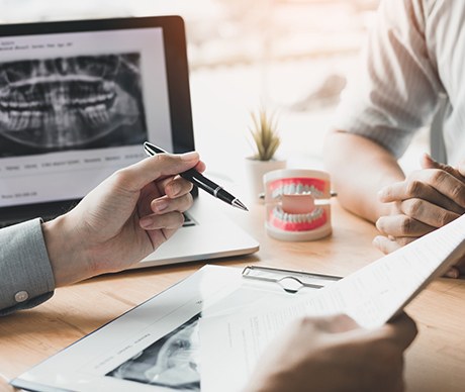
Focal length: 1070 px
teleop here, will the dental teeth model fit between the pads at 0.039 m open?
no
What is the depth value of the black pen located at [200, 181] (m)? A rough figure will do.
1.1 m
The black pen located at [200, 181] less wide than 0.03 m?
yes
